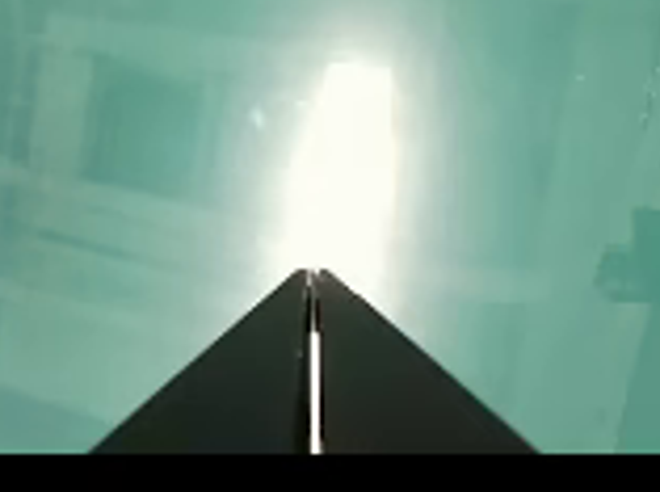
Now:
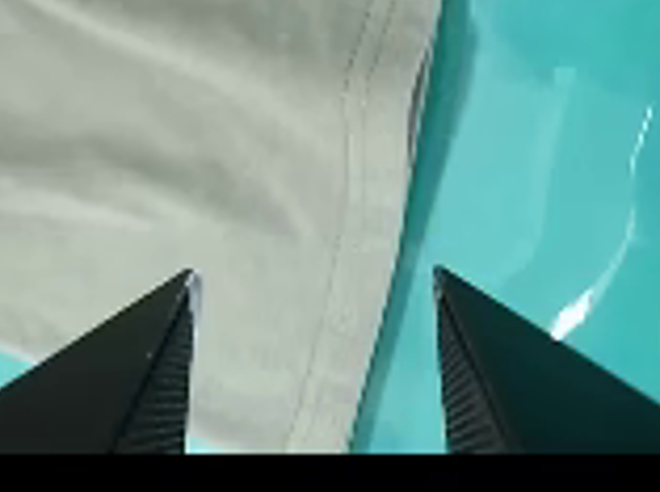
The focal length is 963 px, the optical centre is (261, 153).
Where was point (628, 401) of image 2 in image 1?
on the gripper
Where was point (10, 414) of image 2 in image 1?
on the gripper
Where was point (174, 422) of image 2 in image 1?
on the gripper
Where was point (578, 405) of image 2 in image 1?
on the gripper
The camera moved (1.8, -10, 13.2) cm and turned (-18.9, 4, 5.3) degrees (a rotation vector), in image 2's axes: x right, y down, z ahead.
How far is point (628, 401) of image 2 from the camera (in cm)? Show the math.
Match in image 1: it moves with the camera, so can't triangulate
Depth by eye ≈ 11.3 cm
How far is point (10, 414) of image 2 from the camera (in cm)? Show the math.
Match in image 1: it moves with the camera, so can't triangulate
Depth by eye ≈ 11.3 cm
